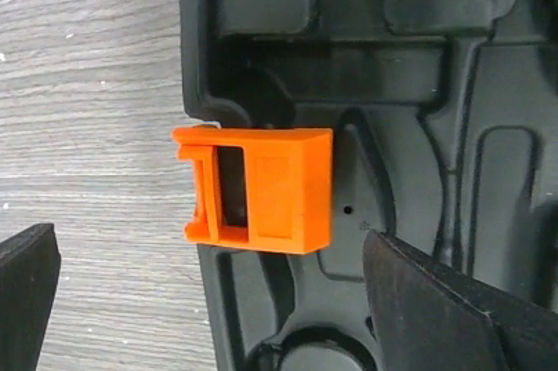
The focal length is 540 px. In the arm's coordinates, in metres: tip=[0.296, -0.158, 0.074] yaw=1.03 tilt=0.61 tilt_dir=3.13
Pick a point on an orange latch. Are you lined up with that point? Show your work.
Orange latch: at (258, 189)
Spot straight below the gripper: (231, 211)
Gap right in the picture: about 0.010 m
Gap up in the picture: about 0.011 m
Picture right, in the arm's axes = (cos(yaw), sin(yaw)) = (cos(1.03), sin(1.03)) = (0.515, 0.857)
Picture up, in the arm's axes = (-sin(yaw), cos(yaw)) = (-0.857, 0.515)
Move = gap right * picture right + gap up * picture up = 0.010 * (0.515, 0.857) + 0.011 * (-0.857, 0.515) = (-0.004, 0.014) m
Goal = tip + move = (0.296, -0.158) + (-0.004, 0.014) = (0.292, -0.144) m
Length of the move = sqrt((-0.004)^2 + 0.014^2) = 0.015 m
Lined up (within 0.02 m)? 0.015 < 0.02, so yes
